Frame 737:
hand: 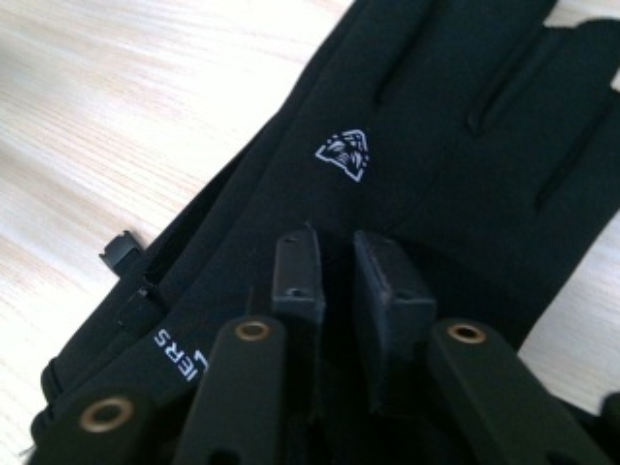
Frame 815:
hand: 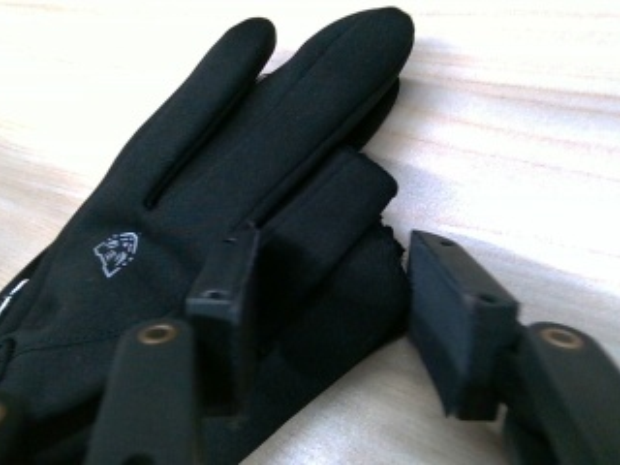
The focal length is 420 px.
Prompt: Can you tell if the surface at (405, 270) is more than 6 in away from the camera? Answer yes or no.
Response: No.

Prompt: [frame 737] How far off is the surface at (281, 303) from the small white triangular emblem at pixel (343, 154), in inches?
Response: About 2.0 in.

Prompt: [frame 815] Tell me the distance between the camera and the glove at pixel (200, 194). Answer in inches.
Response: About 4.2 in.

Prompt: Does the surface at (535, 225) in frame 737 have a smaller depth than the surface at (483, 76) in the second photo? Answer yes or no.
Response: Yes.

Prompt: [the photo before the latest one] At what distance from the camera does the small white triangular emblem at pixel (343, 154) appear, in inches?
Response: About 4.3 in.

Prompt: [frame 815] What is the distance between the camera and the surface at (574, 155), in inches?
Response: About 4.4 in.

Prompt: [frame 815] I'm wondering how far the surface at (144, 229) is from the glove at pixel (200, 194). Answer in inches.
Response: About 0.8 in.

